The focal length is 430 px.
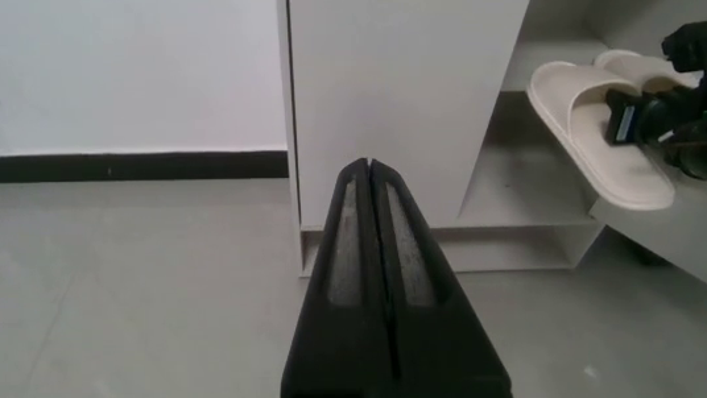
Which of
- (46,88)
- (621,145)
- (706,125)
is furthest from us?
(46,88)

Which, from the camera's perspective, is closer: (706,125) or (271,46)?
(706,125)

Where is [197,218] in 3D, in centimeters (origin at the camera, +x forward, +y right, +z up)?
(78.5, -29.1, -3.5)

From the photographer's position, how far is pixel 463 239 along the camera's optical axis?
2.528ft

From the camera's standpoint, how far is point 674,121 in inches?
14.77

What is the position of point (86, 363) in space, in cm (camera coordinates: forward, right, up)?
(60.7, -38.9, -23.9)

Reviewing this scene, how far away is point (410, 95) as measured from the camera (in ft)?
1.555

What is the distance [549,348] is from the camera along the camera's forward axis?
683 millimetres

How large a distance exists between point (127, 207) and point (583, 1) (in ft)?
2.772

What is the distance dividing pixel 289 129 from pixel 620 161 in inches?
13.03

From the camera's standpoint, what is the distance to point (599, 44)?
24.54 inches

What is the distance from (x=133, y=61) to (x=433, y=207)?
1.714 ft

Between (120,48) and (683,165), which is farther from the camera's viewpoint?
(120,48)

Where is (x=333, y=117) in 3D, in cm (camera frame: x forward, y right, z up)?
(48.4, -2.4, 9.2)

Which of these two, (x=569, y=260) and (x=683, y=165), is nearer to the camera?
(x=683, y=165)

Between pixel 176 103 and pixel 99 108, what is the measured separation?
13.4 centimetres

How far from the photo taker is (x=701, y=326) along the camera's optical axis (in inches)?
28.64

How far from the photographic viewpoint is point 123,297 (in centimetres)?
67.7

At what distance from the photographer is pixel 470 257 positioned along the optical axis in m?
0.763

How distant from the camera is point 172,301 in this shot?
67.8 centimetres

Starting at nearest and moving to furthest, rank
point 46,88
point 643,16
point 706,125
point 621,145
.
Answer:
point 706,125
point 621,145
point 643,16
point 46,88

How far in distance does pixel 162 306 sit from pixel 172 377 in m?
0.118

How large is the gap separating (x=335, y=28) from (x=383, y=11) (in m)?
0.047
